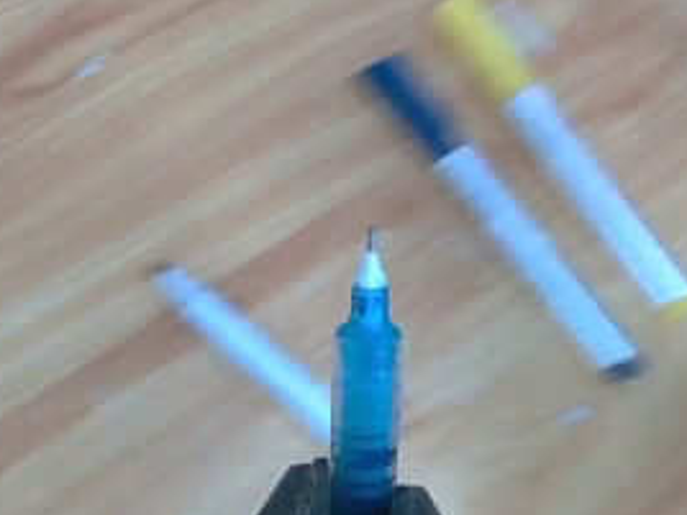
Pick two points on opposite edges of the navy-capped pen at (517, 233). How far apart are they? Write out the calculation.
Actual size ~ 14.0 cm
Edges: (379, 61), (631, 375)
Apparent size = sqrt((631 - 379)**2 + (375 - 61)**2) = 403 px
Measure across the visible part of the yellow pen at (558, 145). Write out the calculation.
Actual size ~ 14.1 cm
Edges: (449, 0), (685, 314)
Apparent size = sqrt((685 - 449)**2 + (314 - 0)**2) = 393 px
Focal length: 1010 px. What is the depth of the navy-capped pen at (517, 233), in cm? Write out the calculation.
Distance = focal length * actual size / apparent size = 1010 * 14.0 / 403 = 35.1 cm
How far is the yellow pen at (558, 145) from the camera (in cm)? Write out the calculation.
Distance = focal length * actual size / apparent size = 1010 * 14.1 / 393 = 36.2 cm
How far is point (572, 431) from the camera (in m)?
0.345
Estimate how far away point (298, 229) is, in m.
0.328
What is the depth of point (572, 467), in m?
0.342
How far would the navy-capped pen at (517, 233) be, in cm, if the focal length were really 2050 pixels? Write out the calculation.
Distance = focal length * actual size / apparent size = 2050 * 14.0 / 403 = 71.2 cm
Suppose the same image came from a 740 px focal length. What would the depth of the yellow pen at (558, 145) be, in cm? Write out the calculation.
Distance = focal length * actual size / apparent size = 740 * 14.1 / 393 = 26.5 cm
